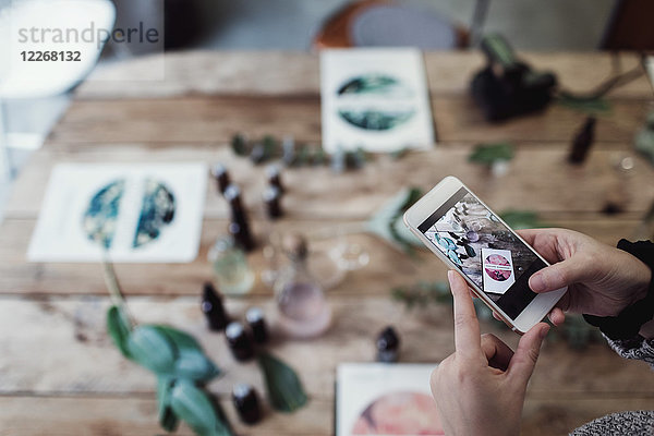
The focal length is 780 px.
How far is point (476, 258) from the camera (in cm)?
65.0
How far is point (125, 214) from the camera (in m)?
0.971
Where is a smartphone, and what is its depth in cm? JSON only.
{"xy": [482, 252], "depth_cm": 65.3}
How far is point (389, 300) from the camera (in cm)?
89.7
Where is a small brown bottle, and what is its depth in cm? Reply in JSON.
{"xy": [239, 219], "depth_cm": 92.6}
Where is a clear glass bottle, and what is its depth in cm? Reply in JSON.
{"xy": [300, 294], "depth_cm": 89.1}
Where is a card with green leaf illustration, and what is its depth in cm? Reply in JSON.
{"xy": [121, 214], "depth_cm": 97.2}
